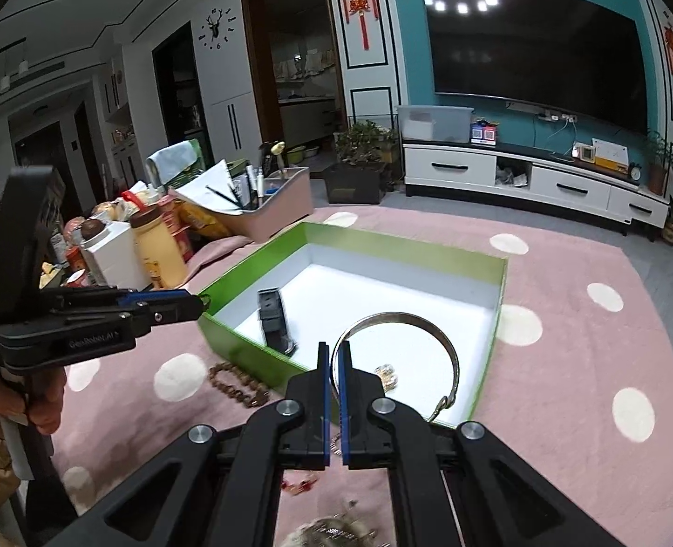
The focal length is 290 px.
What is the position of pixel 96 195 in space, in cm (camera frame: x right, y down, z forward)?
(-377.2, -123.6, 319.9)

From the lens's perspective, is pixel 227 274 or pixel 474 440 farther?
pixel 227 274

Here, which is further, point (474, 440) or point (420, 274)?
point (420, 274)

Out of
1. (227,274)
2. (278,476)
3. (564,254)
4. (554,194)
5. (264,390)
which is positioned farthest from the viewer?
(554,194)

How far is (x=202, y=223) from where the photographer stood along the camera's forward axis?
50.3 cm

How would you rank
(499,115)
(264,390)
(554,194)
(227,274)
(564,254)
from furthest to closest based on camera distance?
(499,115), (554,194), (564,254), (227,274), (264,390)

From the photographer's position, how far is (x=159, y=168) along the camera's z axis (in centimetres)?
54.5

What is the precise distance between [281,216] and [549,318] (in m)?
0.493

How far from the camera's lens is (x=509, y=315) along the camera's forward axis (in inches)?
11.68

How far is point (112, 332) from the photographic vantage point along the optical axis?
112mm

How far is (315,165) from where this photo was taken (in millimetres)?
3078

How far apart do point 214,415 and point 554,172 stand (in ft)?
6.371

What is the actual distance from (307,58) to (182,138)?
213.3cm

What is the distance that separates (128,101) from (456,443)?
13.469 feet

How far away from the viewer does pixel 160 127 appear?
2900 mm

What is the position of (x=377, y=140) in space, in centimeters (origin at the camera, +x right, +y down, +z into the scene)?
(29.0, -93.8, 186.6)

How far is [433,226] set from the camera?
492 mm

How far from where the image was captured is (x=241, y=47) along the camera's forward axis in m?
1.974

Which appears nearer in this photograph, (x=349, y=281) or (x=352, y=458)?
(x=352, y=458)

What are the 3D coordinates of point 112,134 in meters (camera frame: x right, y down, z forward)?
(-3.330, -2.084, 2.898)

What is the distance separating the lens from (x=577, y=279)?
1.059 ft

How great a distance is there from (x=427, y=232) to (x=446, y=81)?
1713mm

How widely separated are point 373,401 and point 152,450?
0.257 meters
